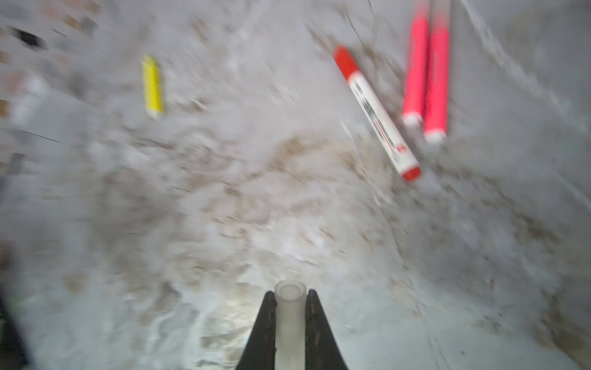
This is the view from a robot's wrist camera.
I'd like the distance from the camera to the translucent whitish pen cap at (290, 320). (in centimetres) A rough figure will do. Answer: ~8 cm
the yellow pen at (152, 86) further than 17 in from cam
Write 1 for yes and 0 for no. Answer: 0
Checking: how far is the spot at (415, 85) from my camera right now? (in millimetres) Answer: ~180 mm
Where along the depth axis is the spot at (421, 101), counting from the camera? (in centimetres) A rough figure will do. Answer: ~18 cm
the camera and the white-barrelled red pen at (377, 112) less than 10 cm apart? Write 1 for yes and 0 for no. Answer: 0
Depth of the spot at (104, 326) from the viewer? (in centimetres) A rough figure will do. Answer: ~26 cm
